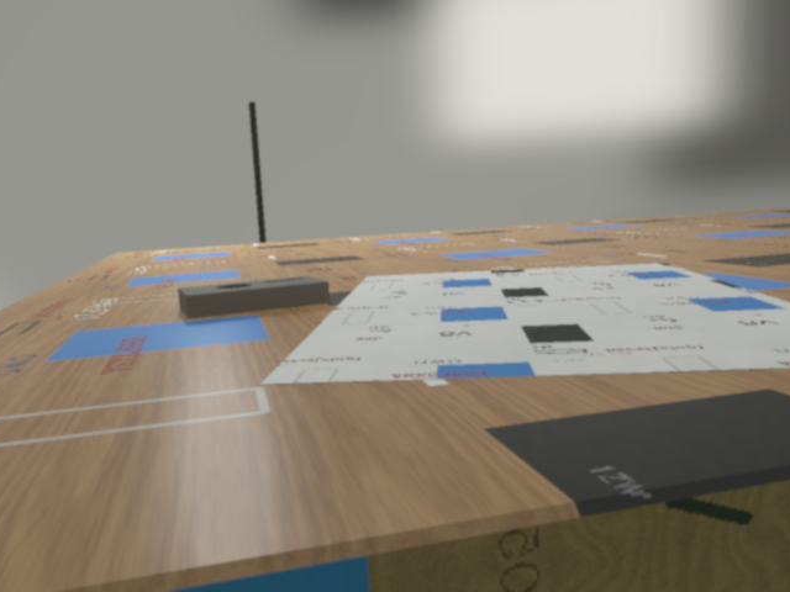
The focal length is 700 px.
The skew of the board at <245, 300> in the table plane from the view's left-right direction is 23°.
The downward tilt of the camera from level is 8°.
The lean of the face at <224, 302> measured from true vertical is 0°.
